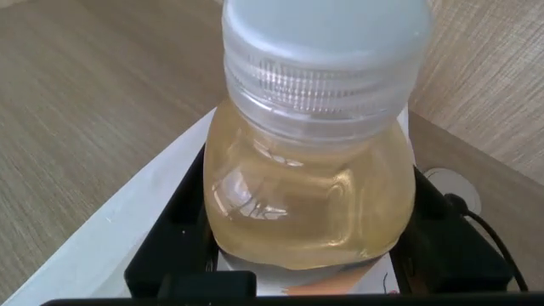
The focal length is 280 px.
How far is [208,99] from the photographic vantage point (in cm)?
31.5

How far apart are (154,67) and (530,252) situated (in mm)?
427

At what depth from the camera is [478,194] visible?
0.265m

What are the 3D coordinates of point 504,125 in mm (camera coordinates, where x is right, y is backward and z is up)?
(220, -257, 25)

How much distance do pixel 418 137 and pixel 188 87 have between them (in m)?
0.266

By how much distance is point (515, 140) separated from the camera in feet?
0.848

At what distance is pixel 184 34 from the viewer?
0.385m

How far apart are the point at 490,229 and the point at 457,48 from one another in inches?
6.50

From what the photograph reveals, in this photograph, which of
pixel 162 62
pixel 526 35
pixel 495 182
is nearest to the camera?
pixel 526 35

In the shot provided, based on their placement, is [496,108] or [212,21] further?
[212,21]

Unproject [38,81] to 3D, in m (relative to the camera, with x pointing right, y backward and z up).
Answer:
(-0.266, -0.314, 0.082)

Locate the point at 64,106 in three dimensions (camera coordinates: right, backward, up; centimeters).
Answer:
(-22.2, -29.4, 4.9)

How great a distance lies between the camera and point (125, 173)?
0.252 meters

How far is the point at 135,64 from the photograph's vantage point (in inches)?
13.50

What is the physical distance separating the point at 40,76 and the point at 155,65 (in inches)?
5.04

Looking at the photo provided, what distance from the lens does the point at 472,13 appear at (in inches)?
8.91

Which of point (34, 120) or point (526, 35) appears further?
point (34, 120)

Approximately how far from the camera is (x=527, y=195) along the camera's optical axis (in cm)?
26.6

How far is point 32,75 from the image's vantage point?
0.320m

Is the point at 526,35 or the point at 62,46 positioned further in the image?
the point at 62,46

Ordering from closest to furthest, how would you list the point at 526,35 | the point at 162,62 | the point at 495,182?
the point at 526,35, the point at 495,182, the point at 162,62

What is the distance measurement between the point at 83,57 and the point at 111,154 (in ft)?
0.548
